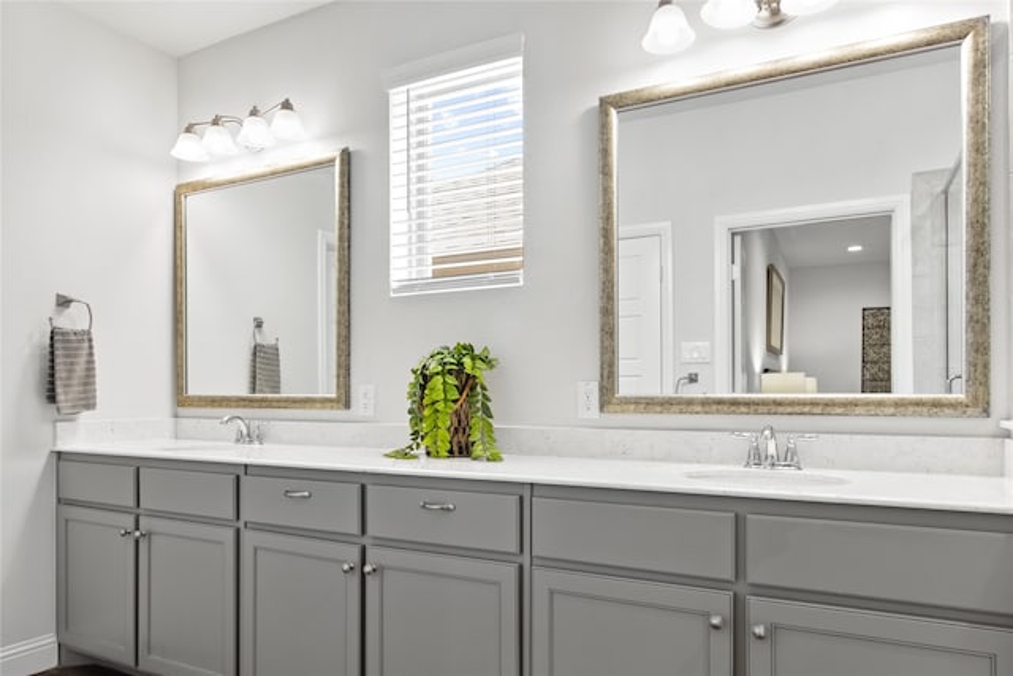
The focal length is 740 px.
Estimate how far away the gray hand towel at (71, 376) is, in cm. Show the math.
Opposite edges: (70, 328), (70, 415)
Actual size ≈ 34.0 cm
Size in pixels = 415 − 328 = 87 px
Depth = focal length × actual size / size in pixels = 740 × 34.0 / 87 = 289.2 cm
